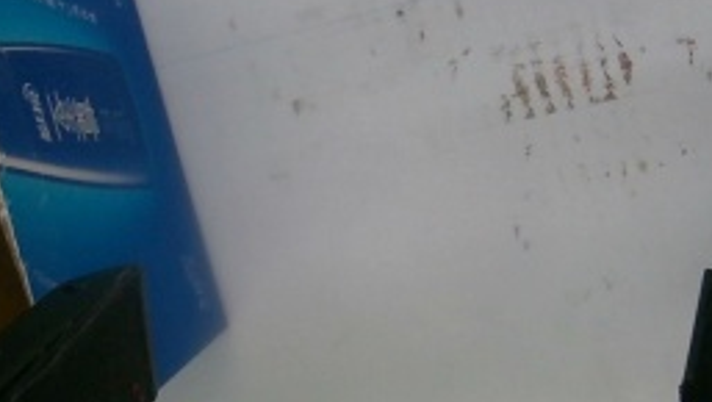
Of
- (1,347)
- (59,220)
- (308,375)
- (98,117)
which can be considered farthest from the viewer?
(308,375)

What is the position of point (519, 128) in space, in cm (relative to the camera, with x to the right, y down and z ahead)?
(9.1, -4.0, 34.0)

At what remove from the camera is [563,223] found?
343 mm

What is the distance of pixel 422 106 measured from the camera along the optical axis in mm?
344

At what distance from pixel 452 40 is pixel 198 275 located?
19.4 centimetres

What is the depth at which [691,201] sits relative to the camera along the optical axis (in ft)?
1.100

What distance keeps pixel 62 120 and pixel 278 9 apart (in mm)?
147

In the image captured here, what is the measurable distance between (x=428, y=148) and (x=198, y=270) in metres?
0.148

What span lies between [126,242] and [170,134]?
0.103 meters

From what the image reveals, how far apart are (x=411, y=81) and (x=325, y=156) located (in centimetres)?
6.4

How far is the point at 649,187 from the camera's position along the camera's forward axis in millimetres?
336

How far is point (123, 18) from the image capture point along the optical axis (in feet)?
1.077

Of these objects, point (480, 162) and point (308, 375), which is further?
point (308, 375)

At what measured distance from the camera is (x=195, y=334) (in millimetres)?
314

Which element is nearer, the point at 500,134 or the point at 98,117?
the point at 98,117

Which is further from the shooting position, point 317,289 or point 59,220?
point 317,289

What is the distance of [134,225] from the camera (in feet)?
0.915

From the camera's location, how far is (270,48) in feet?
1.143

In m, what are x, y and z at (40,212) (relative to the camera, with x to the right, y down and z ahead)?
(-0.112, 0.004, 0.213)

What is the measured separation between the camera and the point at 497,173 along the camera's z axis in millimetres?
343

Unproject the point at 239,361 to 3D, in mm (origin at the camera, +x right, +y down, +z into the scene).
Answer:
(-73, 100, 368)

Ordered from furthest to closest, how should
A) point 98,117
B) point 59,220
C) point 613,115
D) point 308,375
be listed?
point 308,375
point 613,115
point 98,117
point 59,220

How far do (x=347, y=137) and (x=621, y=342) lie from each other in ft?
0.657
